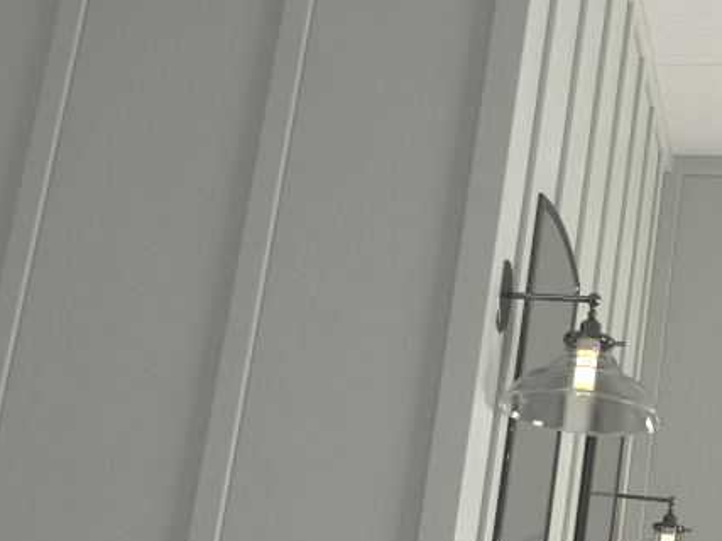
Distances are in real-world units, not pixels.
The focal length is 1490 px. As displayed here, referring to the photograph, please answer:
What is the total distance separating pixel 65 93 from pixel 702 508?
2011 mm

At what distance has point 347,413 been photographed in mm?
2131

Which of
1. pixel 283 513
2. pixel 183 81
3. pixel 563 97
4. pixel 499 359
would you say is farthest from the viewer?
pixel 563 97

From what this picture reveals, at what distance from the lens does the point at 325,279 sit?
2.21 meters

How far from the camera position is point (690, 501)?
146 inches

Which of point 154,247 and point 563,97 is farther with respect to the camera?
point 563,97

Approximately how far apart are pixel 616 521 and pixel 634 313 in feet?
1.66

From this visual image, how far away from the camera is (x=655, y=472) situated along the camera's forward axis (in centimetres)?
375

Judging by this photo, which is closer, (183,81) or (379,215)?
(379,215)

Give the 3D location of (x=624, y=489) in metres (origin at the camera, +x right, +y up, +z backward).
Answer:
(0.63, -0.53, -3.60)

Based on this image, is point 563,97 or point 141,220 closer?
point 141,220

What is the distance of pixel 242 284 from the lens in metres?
2.24

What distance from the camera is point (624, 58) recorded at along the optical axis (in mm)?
3195

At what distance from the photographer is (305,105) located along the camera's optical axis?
7.64 ft

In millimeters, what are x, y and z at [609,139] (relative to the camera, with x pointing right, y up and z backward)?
(505, 263, -3118)

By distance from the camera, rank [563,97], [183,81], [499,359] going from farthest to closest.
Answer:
[563,97] → [183,81] → [499,359]

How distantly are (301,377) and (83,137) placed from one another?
576 millimetres

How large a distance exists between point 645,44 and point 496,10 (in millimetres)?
1215

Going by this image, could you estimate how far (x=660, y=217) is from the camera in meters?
3.98

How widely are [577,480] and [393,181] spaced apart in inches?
37.5

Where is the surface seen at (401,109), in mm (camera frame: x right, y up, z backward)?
(60, 240, -2280)

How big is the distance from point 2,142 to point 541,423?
991 mm

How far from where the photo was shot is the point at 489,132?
7.26ft
